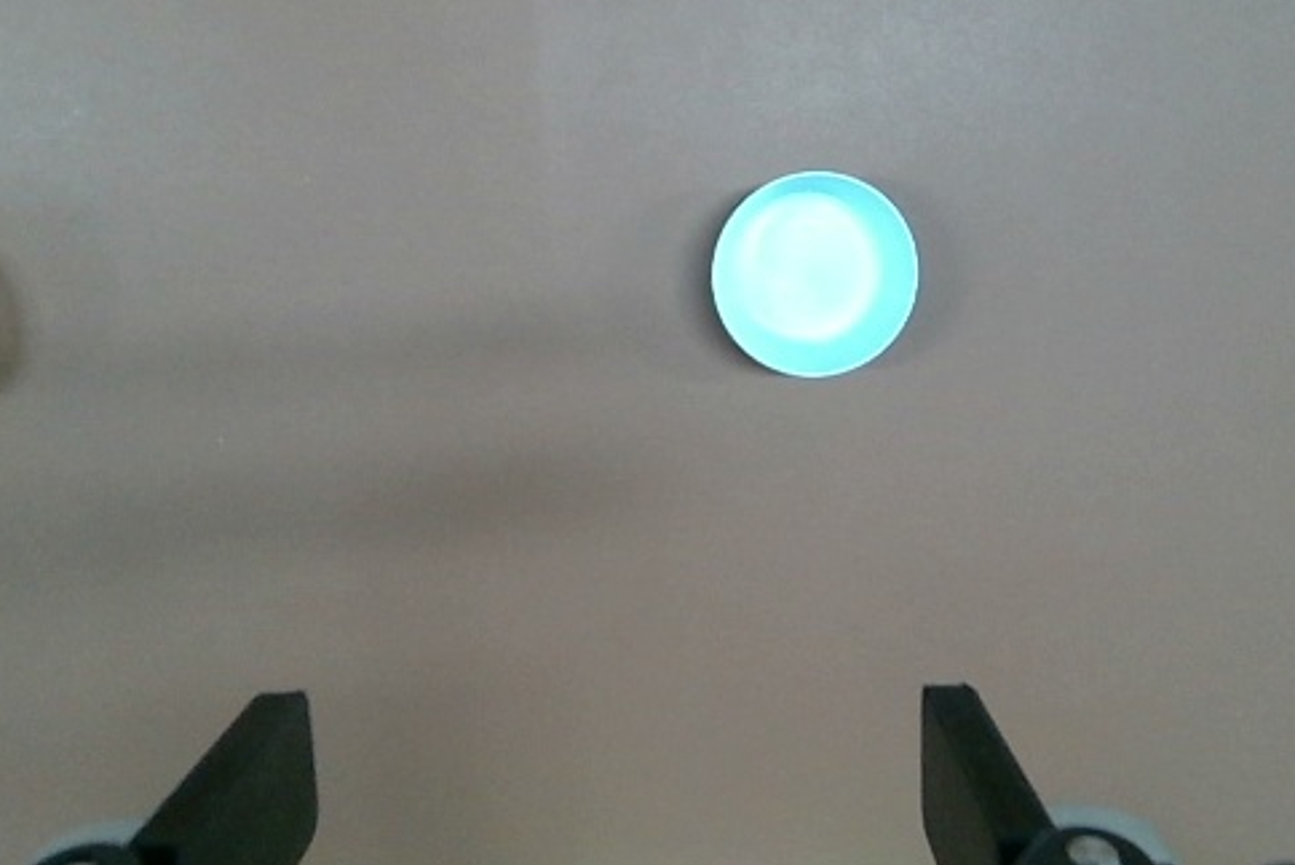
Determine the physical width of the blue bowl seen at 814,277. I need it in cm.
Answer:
12.0 cm
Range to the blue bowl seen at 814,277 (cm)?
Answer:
Somewhere near 62.8 cm.
